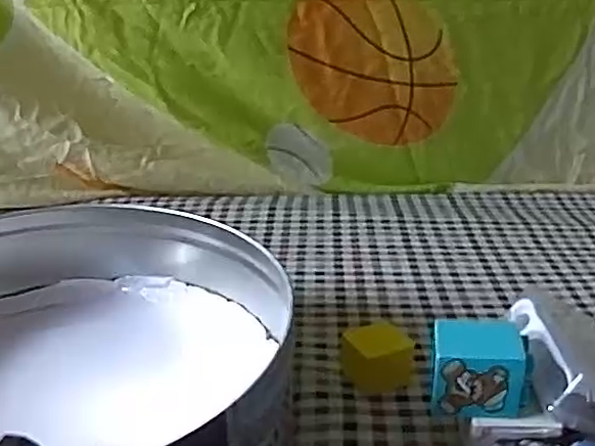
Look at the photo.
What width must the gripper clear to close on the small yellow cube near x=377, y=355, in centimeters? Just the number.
4

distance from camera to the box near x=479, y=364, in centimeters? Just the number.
25

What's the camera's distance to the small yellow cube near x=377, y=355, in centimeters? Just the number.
31

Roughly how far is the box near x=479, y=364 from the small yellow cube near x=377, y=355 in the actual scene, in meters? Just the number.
0.07

